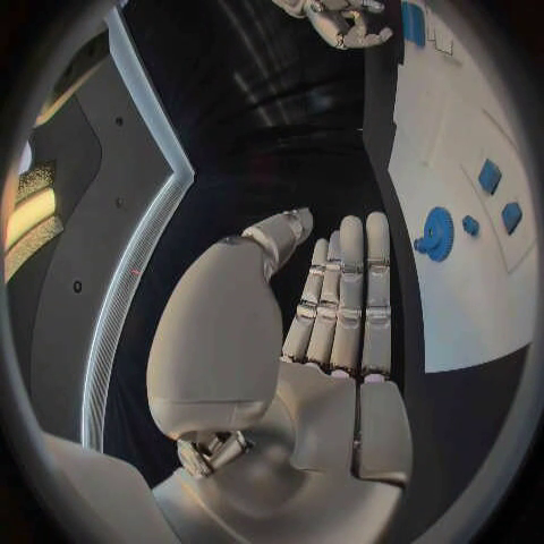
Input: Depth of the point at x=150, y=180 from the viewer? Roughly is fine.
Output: around 1.05 m
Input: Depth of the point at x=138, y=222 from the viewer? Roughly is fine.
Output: around 0.99 m
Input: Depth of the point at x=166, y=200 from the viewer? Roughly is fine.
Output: around 1.15 m
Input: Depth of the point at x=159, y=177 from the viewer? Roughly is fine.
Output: around 1.11 m
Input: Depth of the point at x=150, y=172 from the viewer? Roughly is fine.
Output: around 1.04 m
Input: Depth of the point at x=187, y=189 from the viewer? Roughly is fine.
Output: around 1.30 m
